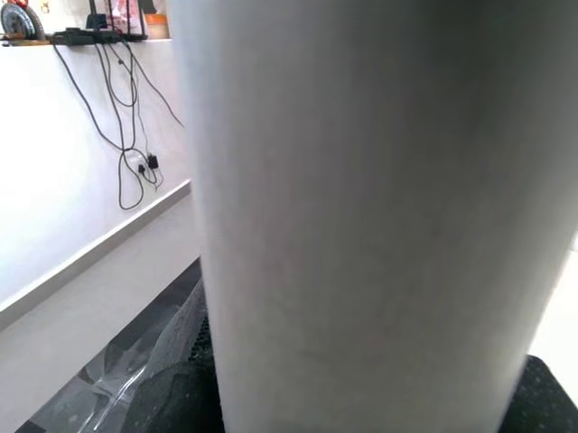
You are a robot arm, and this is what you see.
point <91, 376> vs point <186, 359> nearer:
point <186, 359>
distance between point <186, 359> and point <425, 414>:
4.3 cm
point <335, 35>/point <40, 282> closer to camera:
point <335, 35>
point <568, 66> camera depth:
4.4 cm
